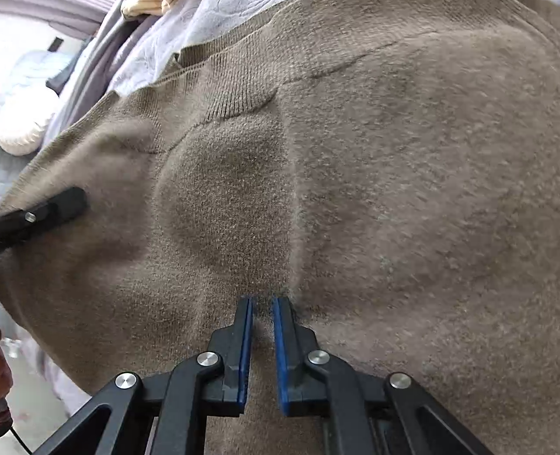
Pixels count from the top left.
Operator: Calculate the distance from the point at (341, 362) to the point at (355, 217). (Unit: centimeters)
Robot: around 5.5 centimeters
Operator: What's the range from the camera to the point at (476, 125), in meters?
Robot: around 0.078 meters
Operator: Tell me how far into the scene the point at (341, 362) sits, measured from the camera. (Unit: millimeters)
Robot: around 73 millimeters
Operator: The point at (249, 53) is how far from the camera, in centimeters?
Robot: around 15.3 centimeters
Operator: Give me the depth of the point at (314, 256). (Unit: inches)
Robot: around 4.3 inches
